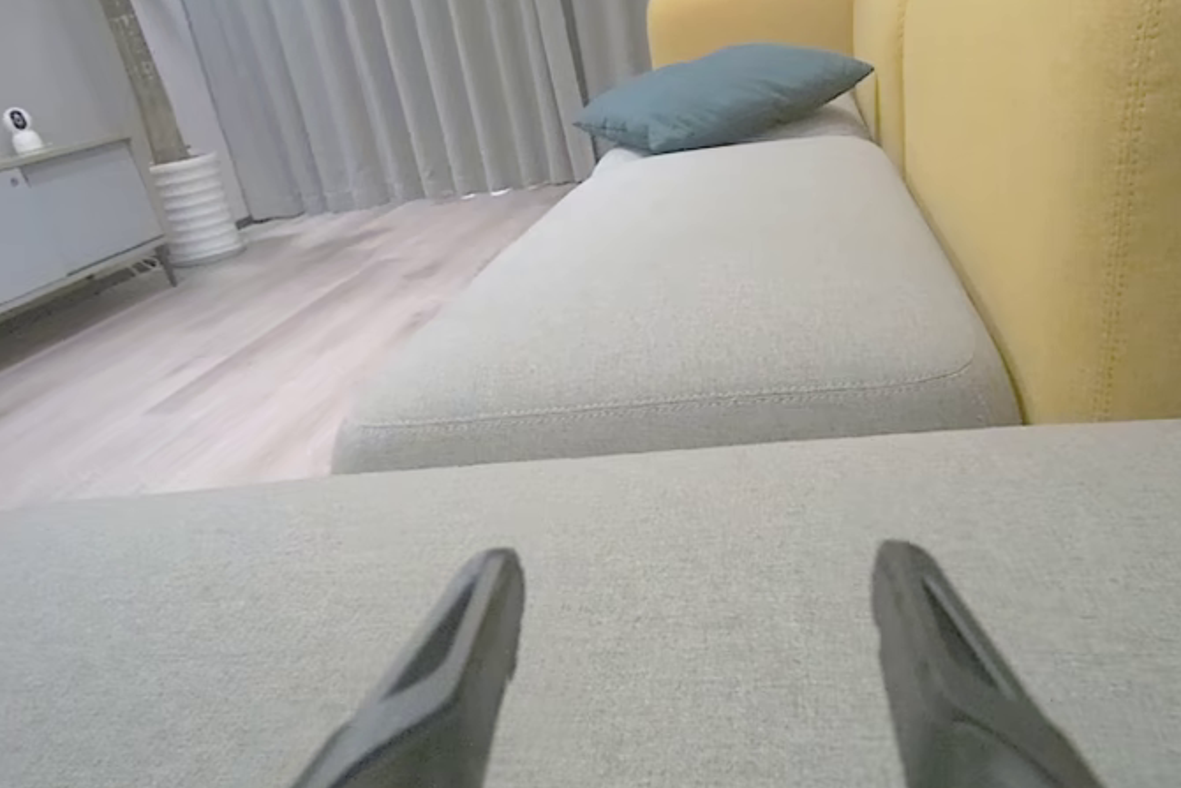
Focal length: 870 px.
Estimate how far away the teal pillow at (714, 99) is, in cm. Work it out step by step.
True size: about 53.2 cm
Opposite edges: (597, 135), (852, 58)
Size in pixels = sqrt((852 - 597)^2 + (135 - 58)^2) = 266 px
Depth = focal length * true size / size in pixels = 870 * 53.2 / 266 = 174.0 cm
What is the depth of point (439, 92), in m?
3.650
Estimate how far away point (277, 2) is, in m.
3.545
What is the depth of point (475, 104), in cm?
366.2
